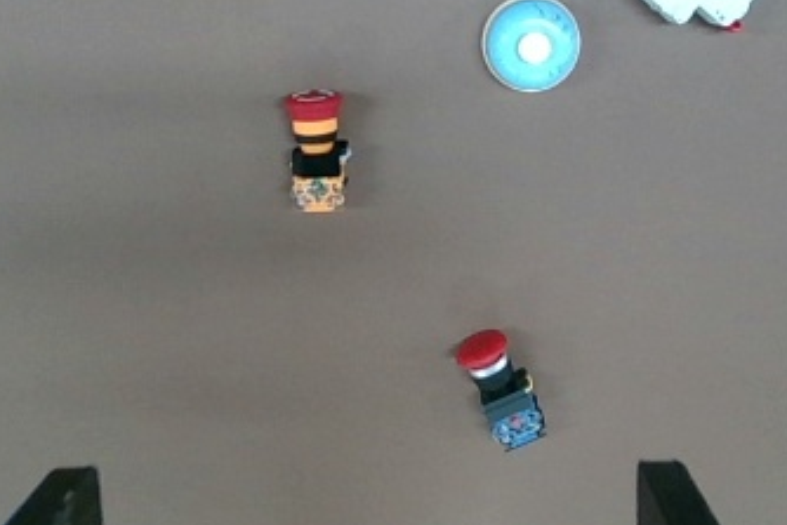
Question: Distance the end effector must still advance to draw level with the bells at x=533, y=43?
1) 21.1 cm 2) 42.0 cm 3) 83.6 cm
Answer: 2

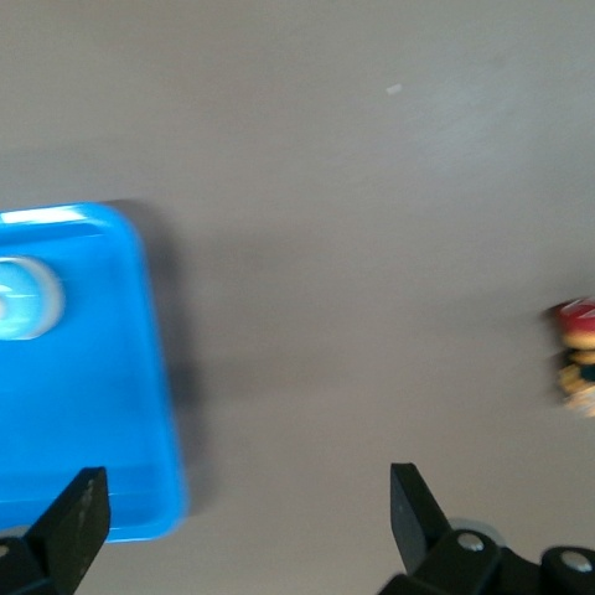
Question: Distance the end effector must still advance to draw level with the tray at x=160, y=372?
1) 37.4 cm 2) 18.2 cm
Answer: 2

